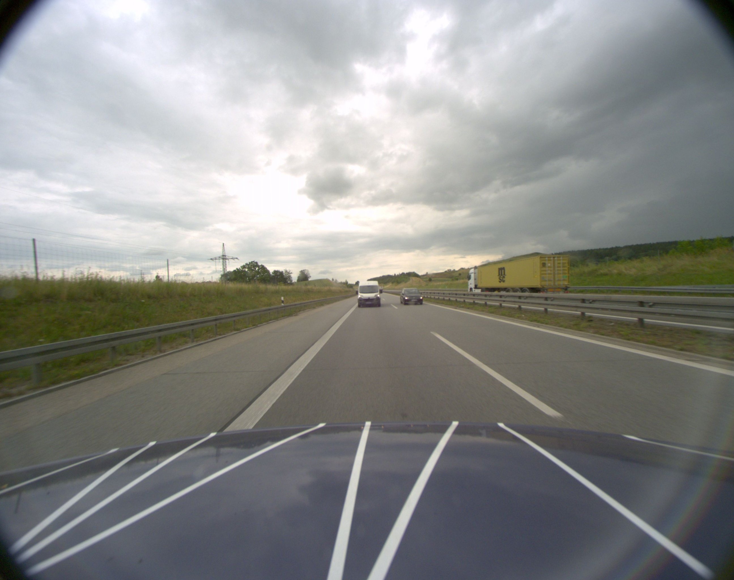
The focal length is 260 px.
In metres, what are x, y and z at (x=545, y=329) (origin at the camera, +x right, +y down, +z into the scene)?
(6.63, 1.46, 9.52)

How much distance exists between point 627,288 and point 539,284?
892 centimetres

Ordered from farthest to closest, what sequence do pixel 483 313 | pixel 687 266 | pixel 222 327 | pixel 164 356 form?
pixel 687 266 → pixel 483 313 → pixel 222 327 → pixel 164 356

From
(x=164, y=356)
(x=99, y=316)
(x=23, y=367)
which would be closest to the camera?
(x=23, y=367)

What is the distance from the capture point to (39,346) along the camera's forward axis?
5960 mm

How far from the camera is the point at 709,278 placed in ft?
62.6

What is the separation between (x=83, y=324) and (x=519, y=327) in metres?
14.2

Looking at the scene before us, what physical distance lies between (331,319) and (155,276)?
370 inches

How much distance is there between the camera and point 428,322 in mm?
12118

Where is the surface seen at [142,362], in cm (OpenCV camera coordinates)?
(-580, 187, 666)

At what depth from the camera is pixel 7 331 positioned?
5.89m

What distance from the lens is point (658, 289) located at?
2014 centimetres

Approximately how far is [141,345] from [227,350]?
2.01m

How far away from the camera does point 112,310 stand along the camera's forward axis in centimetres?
850

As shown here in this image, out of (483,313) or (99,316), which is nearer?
(99,316)

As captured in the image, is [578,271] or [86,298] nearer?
[86,298]

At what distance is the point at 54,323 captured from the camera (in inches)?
269

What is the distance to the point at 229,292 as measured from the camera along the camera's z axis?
56.5ft

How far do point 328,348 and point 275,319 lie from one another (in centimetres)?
919

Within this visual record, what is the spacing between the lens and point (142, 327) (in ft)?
28.4

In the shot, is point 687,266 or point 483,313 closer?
point 483,313

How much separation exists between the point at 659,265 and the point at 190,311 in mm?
37259

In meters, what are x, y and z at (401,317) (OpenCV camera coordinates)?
(1.98, 1.59, 14.67)
